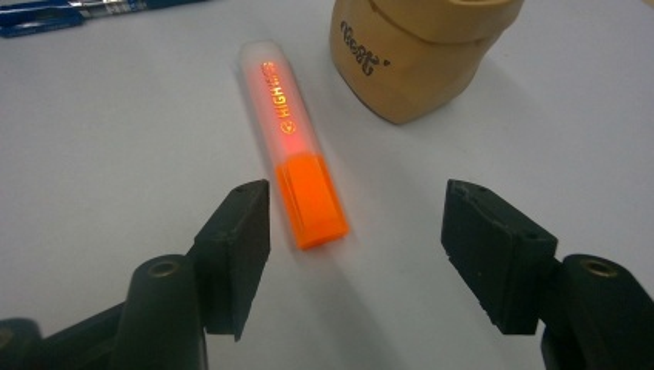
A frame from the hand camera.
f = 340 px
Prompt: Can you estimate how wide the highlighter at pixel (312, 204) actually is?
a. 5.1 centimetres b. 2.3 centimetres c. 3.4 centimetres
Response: b.

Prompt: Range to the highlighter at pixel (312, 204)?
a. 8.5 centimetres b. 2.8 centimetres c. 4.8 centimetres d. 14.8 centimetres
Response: d.

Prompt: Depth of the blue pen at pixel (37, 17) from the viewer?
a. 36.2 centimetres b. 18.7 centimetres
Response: b.

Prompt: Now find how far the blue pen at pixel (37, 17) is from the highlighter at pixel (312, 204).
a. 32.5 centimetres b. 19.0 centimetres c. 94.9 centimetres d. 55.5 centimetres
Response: b.

